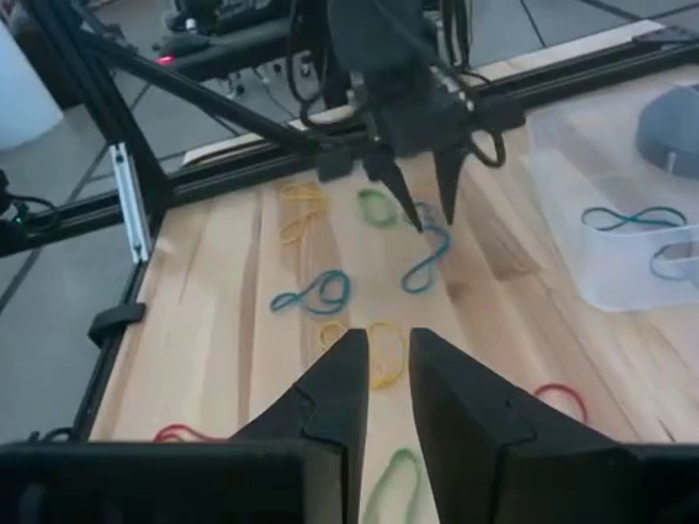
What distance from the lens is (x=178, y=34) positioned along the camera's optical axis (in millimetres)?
1090

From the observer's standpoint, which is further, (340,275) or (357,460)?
(340,275)

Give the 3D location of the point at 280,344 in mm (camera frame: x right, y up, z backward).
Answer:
(-61, -72, -415)

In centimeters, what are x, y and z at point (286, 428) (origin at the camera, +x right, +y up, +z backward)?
(-0.8, -2.2, -6.2)

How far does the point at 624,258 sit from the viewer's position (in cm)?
31.7

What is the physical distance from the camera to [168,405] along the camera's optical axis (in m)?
0.39

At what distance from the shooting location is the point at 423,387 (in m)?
0.09

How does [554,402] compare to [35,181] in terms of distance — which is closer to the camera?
[554,402]

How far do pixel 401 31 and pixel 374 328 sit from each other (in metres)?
0.23

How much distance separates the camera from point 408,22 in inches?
12.35

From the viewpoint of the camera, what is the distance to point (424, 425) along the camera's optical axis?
0.09m

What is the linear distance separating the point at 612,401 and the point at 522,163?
30.0cm

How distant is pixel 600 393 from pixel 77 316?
2.02 metres

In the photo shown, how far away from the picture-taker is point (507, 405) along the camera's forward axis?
0.227 feet

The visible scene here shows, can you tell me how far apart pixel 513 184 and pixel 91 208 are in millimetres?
570

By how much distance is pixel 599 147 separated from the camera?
20.34 inches

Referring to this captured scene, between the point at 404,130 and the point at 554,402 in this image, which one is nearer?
the point at 554,402

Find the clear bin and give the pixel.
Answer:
(648, 219)
